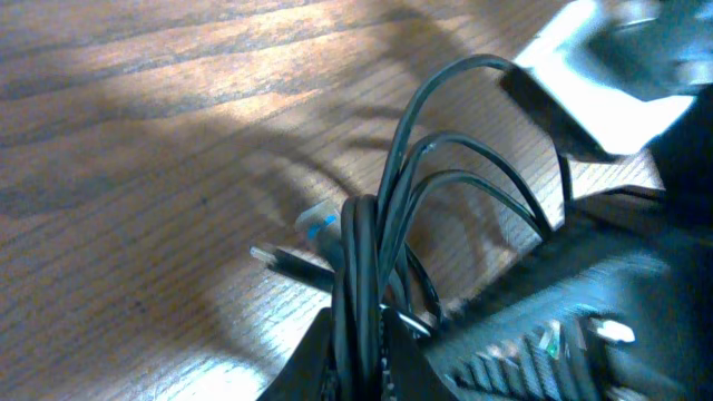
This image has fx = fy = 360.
How far off is point [96, 299] from whoever took this picture?
1: 36 millimeters
2: 75 millimeters
3: 52 millimeters
4: 109 millimeters
4: 109 millimeters
Estimate how far from the lens point [177, 352] is.
1: 60 millimeters
2: 31 millimeters
3: 117 millimeters
3: 117 millimeters
From where the camera stands, is point [636, 208] or point [694, 18] closer?
1: point [694, 18]
2: point [636, 208]
1: point [694, 18]
